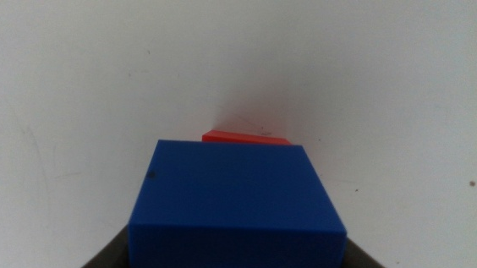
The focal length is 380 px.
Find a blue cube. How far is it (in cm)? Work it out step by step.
Location: (237, 210)
Edges: (129, 222), (341, 222)
Size in the image = 341 − 129 = 212 px
Real size ≈ 5.6 cm
Depth = focal length × real size ÷ size in the image = 380 × 5.6 ÷ 212 = 10.0 cm
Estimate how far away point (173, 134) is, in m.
0.249
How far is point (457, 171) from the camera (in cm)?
23.7
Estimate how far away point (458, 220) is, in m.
0.239
